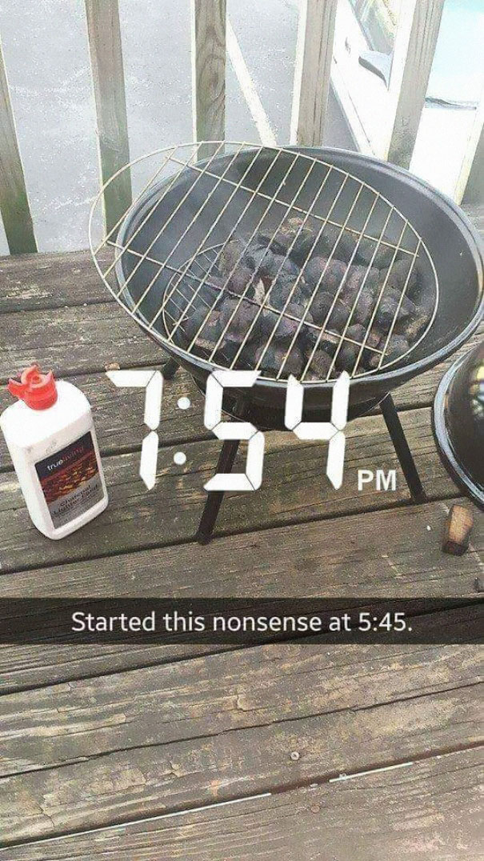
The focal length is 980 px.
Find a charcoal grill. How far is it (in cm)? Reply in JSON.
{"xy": [321, 227], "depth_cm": 105.3}
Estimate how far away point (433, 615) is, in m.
1.02
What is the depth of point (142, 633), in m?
1.00
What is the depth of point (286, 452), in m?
1.14
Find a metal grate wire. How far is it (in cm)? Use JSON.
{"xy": [209, 252], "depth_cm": 103.7}
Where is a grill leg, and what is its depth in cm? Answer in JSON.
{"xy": [402, 450], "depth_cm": 105.3}
